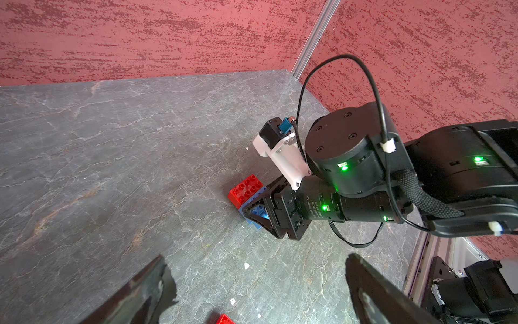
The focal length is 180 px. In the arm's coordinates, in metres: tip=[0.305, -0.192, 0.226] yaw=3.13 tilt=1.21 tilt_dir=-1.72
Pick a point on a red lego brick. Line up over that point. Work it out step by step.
Red lego brick: at (251, 185)
Spot straight below the gripper: (201, 304)
Offset right in the picture: about 0.053 m
Offset up in the picture: about 0.170 m
Picture right, in the arm's axes = (cos(yaw), sin(yaw)) = (cos(3.13), sin(3.13)) = (-1.000, 0.012)
Picture up, in the arm's axes = (-sin(yaw), cos(yaw)) = (-0.012, -1.000)
Move = offset right * picture right + offset up * picture up = 0.053 * (-1.000, 0.012) + 0.170 * (-0.012, -1.000) = (-0.055, -0.169) m
New position = tip + move = (0.305, -0.192) + (-0.055, -0.169) = (0.250, -0.361) m
Length of the move = sqrt((-0.055)^2 + (-0.169)^2) = 0.178 m
Already lined up (within 0.02 m)? 0.178 >= 0.02, so no
